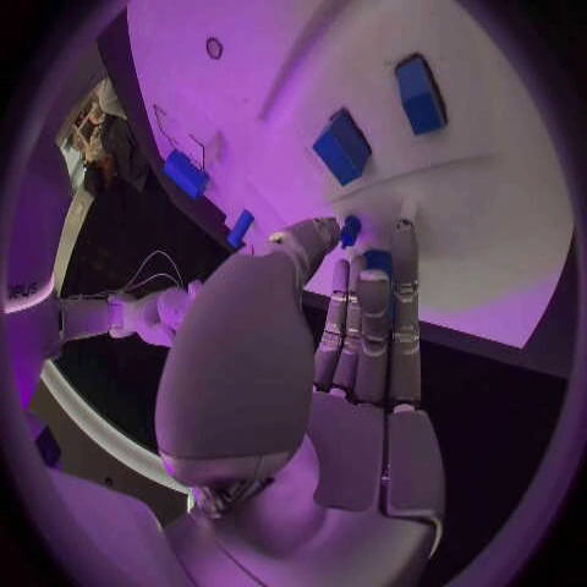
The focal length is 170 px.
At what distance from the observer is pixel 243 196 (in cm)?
17.1

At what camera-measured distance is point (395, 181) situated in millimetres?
73

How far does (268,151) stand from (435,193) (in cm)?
11.1

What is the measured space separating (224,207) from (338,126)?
23.0 cm

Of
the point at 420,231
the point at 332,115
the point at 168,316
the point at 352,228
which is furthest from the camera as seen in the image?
the point at 168,316

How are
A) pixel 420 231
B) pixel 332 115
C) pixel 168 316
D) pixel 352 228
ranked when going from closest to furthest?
pixel 332 115
pixel 420 231
pixel 352 228
pixel 168 316

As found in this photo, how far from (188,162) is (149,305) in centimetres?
31.1

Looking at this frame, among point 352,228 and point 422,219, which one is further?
point 352,228

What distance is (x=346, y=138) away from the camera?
5.6 centimetres

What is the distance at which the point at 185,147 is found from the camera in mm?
120

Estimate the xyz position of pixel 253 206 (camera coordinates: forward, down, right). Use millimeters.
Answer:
(172, -79, -49)

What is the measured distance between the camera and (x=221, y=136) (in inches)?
4.32

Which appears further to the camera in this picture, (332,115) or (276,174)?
(276,174)

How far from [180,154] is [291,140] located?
0.167m

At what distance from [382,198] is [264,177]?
0.099 metres

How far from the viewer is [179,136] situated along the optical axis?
10.4 cm

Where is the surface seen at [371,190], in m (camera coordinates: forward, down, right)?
(0.088, -0.051, 0.046)

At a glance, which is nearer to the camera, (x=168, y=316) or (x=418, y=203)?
(x=418, y=203)

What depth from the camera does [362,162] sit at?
62 millimetres

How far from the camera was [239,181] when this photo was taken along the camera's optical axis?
0.157 meters

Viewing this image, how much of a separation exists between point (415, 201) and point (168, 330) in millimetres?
435

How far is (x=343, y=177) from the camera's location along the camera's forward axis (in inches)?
2.60

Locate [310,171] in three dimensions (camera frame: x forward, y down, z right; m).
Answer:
(0.100, -0.066, 0.009)
